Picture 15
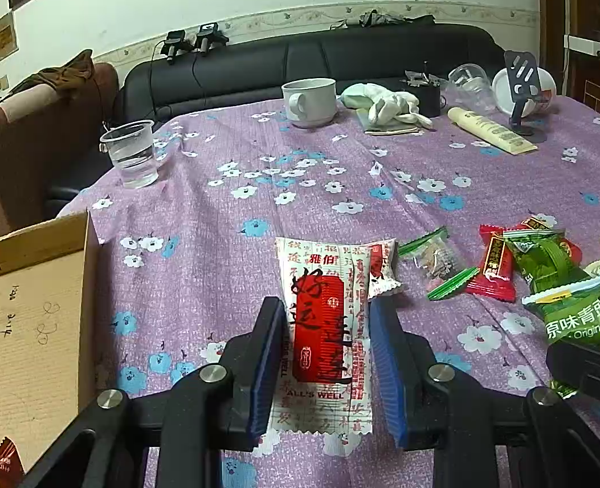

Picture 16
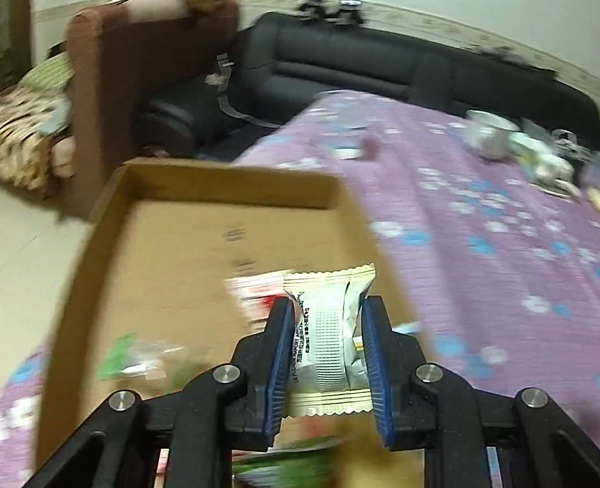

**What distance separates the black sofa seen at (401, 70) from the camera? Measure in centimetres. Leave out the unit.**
133.2

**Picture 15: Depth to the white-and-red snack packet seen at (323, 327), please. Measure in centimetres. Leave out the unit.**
11.9

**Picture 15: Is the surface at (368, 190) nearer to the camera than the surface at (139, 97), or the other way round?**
surface at (368, 190)

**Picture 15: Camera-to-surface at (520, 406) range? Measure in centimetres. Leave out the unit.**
6.6

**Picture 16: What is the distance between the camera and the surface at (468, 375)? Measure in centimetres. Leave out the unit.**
20.9

